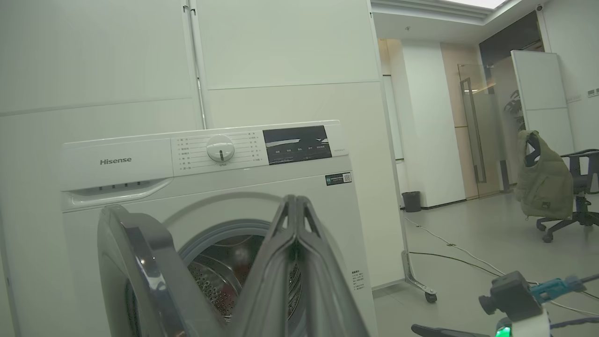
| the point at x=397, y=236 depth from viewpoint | 1217mm |
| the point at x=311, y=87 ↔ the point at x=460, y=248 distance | 1628mm |
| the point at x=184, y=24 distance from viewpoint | 831mm |
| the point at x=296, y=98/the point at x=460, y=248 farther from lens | the point at x=460, y=248 |
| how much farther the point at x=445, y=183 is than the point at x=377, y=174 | 2018mm |
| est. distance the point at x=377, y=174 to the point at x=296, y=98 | 551mm |
